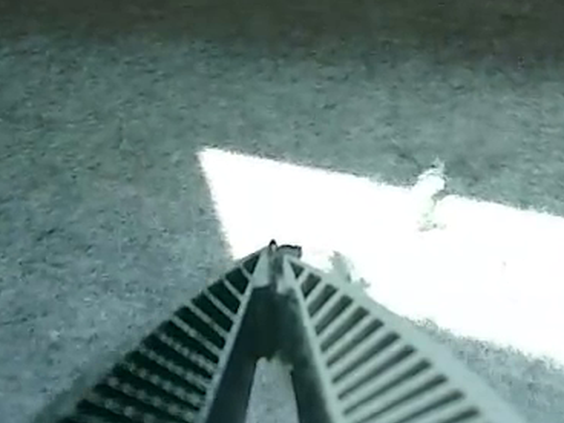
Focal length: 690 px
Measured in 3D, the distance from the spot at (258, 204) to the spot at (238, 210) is 0.9 cm.
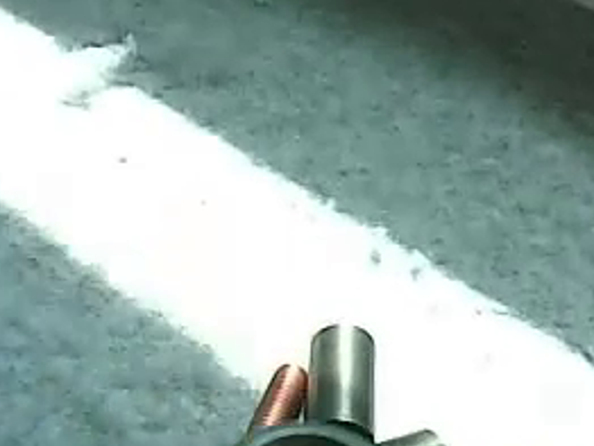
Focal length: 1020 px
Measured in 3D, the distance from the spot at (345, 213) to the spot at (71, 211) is 8.4 cm.
